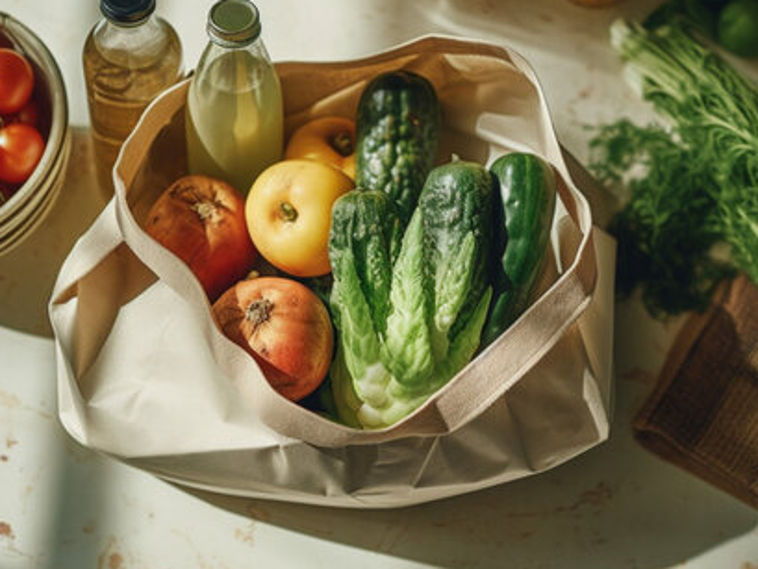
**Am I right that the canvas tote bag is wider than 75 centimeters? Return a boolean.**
false

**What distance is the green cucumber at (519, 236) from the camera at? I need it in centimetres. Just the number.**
103.5

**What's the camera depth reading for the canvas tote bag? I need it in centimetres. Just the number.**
99.0

